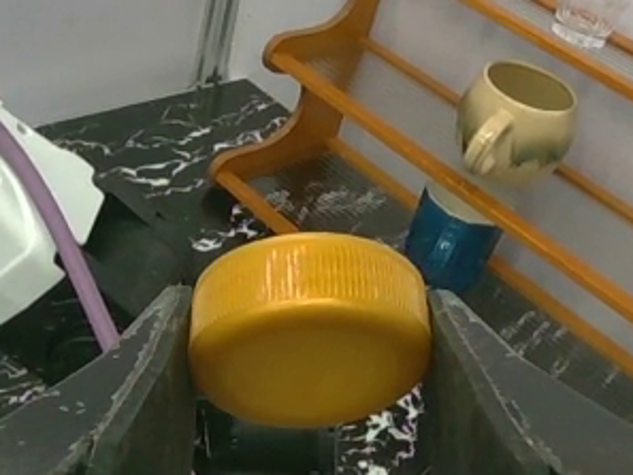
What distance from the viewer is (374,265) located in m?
0.123

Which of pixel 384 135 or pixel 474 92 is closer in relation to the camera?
pixel 474 92

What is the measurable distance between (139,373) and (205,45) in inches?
40.87

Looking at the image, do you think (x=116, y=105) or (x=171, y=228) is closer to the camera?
(x=171, y=228)

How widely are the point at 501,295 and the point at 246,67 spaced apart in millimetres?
468

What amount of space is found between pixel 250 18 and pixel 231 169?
274mm

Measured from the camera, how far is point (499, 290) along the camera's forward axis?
0.878m

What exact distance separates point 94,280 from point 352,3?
616mm

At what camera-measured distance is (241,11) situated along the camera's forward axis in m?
1.069

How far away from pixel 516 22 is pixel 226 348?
614 mm

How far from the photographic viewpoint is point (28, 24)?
0.899 meters

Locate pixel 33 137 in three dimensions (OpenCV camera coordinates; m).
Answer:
(-0.112, -0.040, 0.327)

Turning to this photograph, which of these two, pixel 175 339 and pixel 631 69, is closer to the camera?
pixel 175 339

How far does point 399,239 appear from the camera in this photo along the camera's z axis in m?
0.907

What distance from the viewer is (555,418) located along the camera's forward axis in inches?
3.43

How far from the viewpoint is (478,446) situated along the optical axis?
91mm

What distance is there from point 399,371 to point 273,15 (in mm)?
952

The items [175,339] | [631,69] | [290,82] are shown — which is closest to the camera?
[175,339]

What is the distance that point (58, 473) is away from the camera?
0.235ft

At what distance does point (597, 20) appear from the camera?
2.208 ft

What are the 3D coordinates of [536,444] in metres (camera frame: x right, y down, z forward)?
(0.021, 0.019, 0.080)

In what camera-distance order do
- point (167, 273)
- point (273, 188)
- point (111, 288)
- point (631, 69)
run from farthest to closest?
point (273, 188) → point (631, 69) → point (167, 273) → point (111, 288)

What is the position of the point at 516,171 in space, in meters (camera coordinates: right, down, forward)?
(0.169, -0.056, 0.701)
